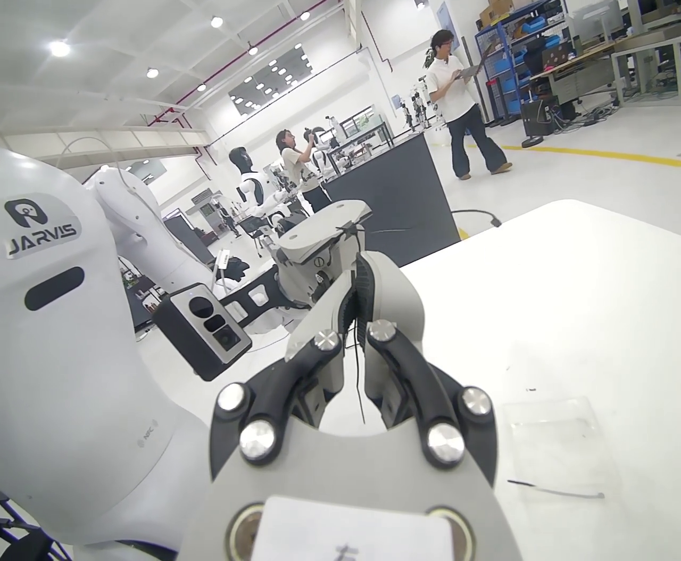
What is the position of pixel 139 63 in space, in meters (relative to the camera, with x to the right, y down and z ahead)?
(-3.593, -3.550, 3.892)

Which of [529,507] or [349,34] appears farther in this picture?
[349,34]

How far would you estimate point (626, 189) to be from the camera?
1621 millimetres

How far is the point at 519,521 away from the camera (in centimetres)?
23.8

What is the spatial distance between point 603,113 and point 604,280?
3930 millimetres

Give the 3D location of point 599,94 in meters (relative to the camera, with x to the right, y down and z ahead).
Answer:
(3.345, -2.361, 3.126)

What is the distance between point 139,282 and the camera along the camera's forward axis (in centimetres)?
422.1

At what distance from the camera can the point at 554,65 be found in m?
2.908

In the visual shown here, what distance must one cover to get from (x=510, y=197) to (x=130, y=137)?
6.953 m

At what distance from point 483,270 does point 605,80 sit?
399.3 centimetres

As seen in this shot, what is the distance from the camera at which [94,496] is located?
0.862 feet

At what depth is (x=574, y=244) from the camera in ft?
1.722

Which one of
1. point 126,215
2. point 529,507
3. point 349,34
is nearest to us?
point 529,507

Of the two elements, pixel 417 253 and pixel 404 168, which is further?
pixel 417 253

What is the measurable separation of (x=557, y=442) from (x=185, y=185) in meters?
7.728

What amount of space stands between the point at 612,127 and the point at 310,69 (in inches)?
235.02

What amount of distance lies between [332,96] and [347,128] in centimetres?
87.3

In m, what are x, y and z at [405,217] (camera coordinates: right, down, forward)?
(0.432, -0.392, 1.895)

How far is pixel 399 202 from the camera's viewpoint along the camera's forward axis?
1840mm

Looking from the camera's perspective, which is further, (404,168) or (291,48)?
(291,48)

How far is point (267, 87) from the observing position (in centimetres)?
599.0

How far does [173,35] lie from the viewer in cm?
375.9

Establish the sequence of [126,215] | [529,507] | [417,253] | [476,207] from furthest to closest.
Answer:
[476,207] > [417,253] > [126,215] > [529,507]
